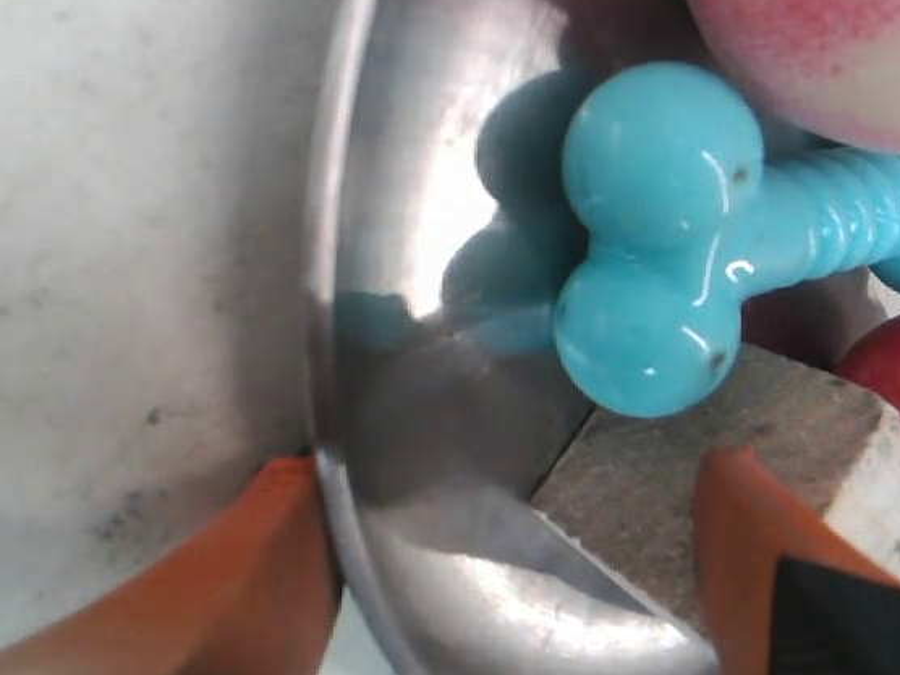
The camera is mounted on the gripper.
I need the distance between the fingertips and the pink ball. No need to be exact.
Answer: 3 in
